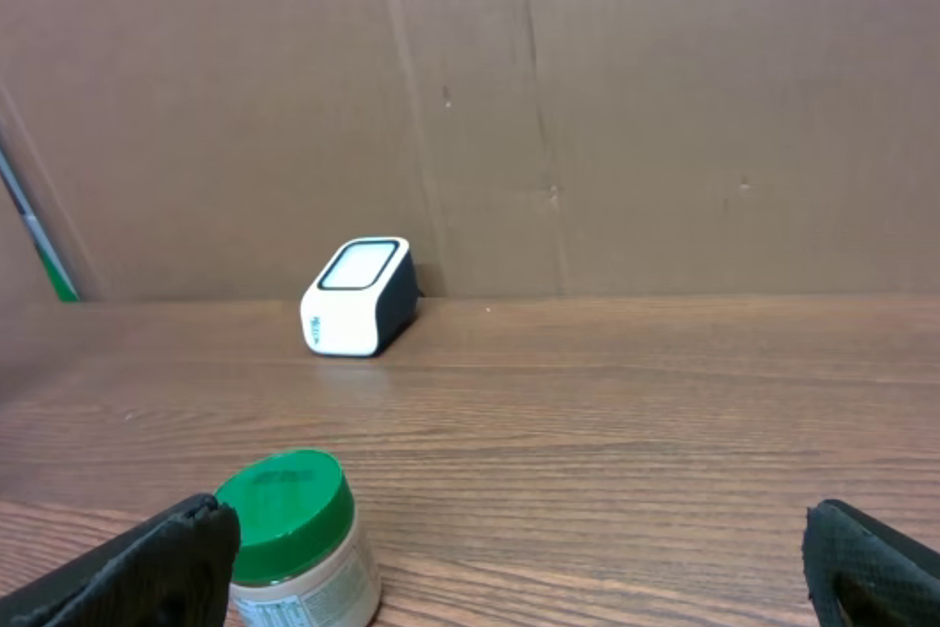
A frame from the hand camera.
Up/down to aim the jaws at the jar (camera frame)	Down
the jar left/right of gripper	Left
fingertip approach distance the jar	11.4 centimeters
